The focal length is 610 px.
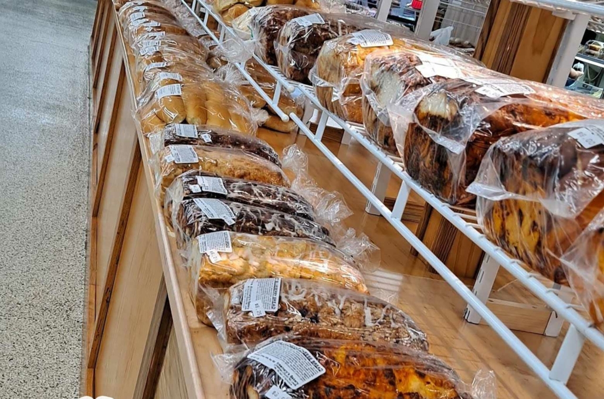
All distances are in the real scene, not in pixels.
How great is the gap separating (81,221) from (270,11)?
1.91m

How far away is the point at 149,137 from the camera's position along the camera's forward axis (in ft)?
5.44

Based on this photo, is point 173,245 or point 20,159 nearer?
point 173,245

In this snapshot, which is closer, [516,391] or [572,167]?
[572,167]

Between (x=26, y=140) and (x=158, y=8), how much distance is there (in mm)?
1363

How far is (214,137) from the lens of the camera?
1544 millimetres

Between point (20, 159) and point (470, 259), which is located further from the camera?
point (20, 159)

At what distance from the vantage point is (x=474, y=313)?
1.22 meters

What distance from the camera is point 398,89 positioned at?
0.94 metres

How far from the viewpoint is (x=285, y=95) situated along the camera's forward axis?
2.30 metres

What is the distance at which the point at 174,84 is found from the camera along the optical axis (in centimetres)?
185

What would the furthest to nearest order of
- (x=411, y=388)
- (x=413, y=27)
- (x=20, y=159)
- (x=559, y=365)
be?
(x=20, y=159)
(x=413, y=27)
(x=411, y=388)
(x=559, y=365)

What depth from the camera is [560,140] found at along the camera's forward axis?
587 millimetres

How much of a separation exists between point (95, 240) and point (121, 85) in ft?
2.36

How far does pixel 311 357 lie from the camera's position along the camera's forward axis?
2.27ft

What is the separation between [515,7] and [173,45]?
1.45m

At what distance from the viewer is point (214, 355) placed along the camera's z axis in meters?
0.84

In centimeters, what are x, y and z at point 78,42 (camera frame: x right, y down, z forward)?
(-233, -163, 636)

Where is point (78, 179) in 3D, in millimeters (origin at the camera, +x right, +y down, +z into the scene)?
(-1262, -113, 3461)

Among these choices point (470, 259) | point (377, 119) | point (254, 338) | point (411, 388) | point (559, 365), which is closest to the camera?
point (559, 365)

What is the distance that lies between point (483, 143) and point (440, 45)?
61cm

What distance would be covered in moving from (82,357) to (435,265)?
184 cm

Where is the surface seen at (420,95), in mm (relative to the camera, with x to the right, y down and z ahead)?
(168, -148, 868)
